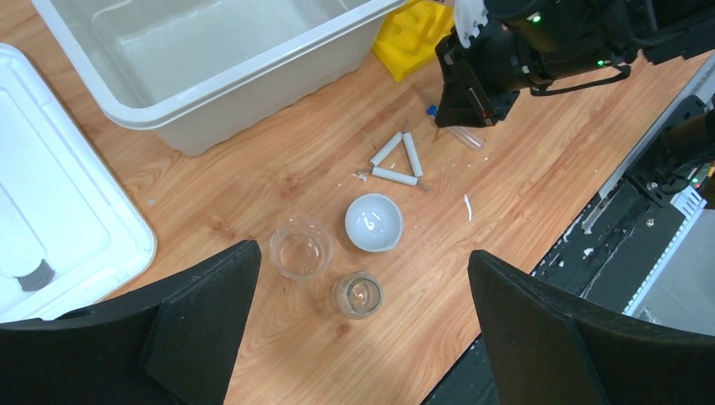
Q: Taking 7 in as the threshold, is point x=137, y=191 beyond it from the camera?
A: yes
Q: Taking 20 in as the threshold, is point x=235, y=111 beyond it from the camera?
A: no
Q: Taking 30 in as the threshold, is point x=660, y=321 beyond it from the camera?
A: no
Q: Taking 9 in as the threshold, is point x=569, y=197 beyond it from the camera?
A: yes
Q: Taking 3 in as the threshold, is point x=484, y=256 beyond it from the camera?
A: yes
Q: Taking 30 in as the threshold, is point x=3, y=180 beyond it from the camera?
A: no
